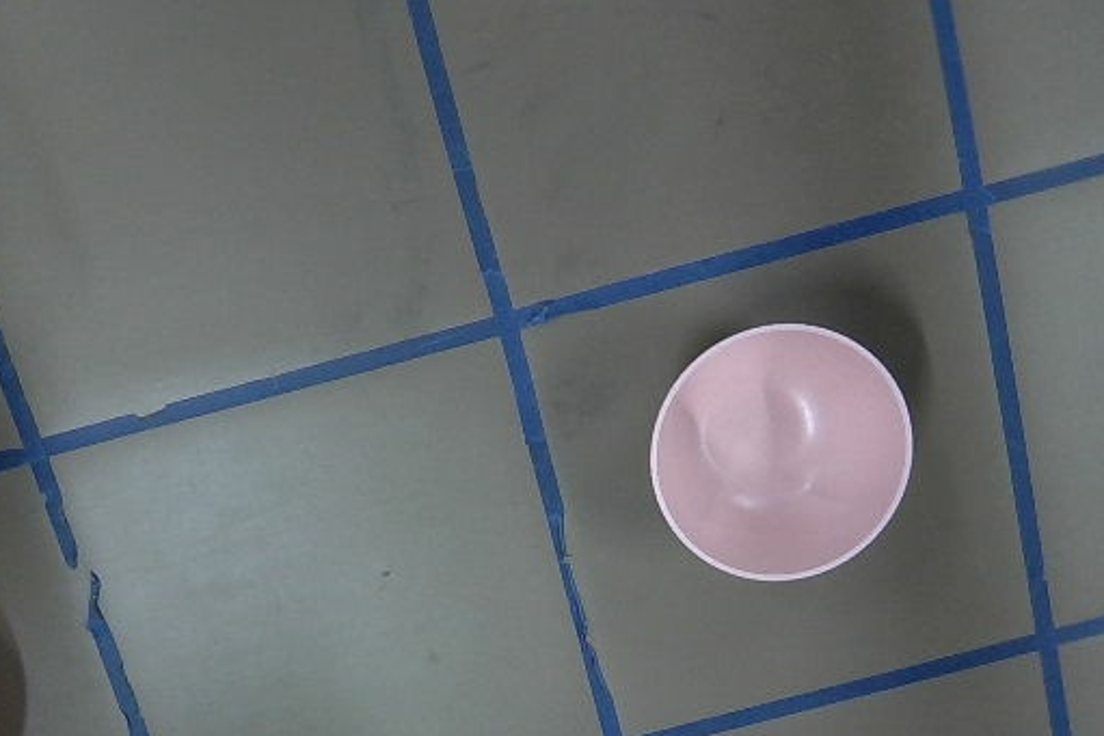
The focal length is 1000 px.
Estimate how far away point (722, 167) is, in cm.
48.5
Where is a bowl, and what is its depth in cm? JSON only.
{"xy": [781, 447], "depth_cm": 50.8}
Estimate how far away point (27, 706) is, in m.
0.530
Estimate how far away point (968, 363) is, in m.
0.508
